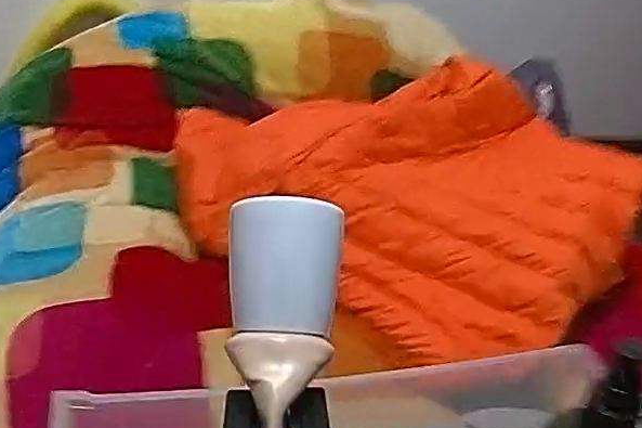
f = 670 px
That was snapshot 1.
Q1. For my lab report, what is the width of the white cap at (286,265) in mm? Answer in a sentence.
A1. That'd be about 21 mm.

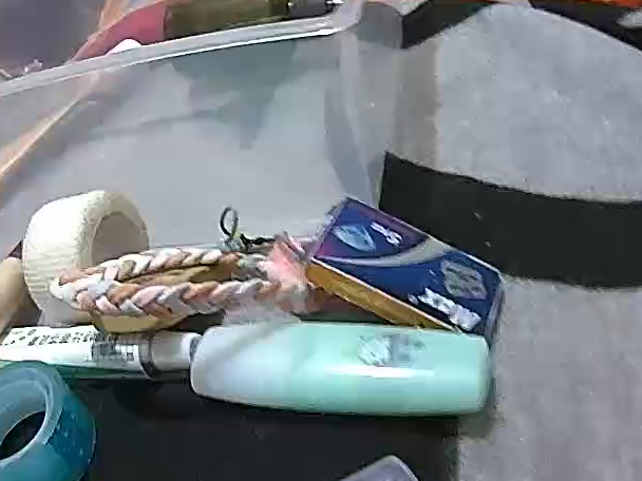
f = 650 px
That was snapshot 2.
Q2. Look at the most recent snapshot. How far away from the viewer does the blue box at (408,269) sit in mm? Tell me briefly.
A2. Maybe 164 mm.

